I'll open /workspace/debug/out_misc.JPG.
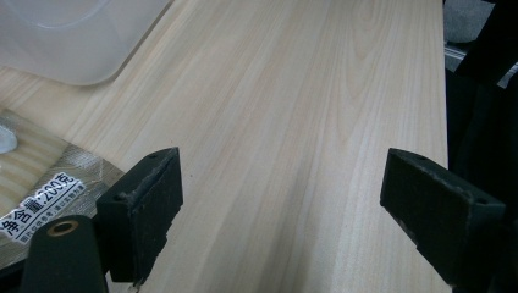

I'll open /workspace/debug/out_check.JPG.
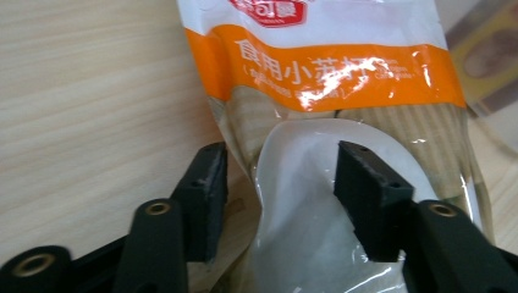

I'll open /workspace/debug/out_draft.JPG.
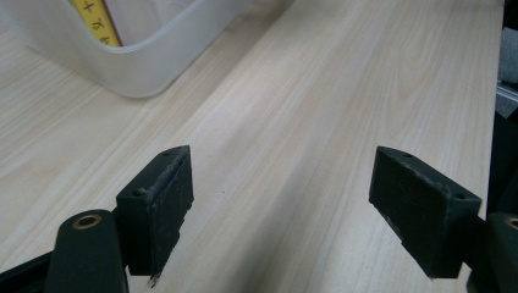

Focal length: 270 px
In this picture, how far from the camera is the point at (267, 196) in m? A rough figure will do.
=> 0.16
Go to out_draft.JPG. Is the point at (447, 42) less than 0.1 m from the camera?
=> no
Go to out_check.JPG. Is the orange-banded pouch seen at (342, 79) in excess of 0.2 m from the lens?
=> no
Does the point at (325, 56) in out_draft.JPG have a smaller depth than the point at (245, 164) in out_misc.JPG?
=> no
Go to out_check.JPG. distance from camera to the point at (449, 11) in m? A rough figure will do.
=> 0.16
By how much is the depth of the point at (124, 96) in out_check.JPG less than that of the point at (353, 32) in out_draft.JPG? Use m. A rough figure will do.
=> 0.11
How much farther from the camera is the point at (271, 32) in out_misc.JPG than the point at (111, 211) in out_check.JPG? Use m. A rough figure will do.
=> 0.11
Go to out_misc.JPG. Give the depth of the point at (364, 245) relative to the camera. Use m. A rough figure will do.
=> 0.14
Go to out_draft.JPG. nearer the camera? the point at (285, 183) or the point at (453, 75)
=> point at (285, 183)
